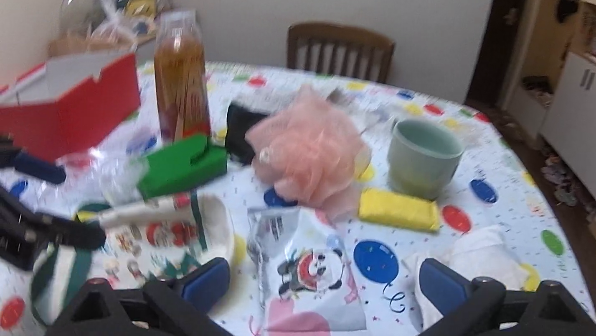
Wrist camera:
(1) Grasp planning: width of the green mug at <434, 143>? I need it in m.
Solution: Around 0.082 m.
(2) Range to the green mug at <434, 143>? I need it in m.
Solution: Around 0.387 m.
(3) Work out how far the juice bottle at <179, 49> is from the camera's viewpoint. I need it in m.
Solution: Around 0.309 m.
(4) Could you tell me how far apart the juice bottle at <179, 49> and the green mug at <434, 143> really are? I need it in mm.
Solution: Around 338 mm.
